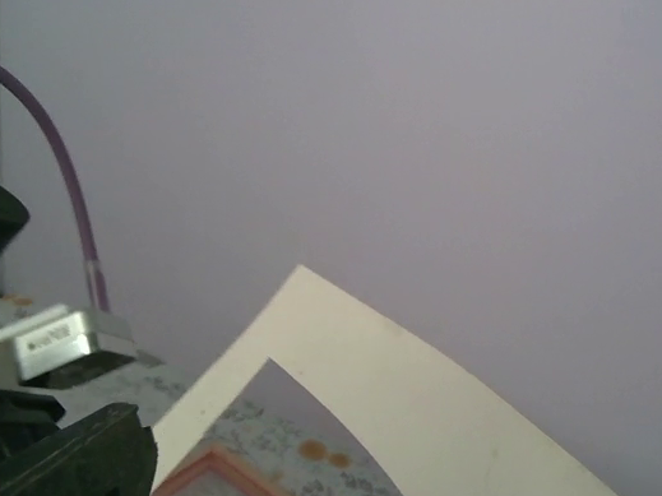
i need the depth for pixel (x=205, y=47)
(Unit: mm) around 707 mm
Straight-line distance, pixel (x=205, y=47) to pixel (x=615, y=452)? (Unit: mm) around 699 mm
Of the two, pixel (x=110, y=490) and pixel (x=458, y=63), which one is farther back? pixel (x=458, y=63)
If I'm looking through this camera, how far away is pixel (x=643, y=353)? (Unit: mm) around 560 mm
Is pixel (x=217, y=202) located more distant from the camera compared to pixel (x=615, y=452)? yep
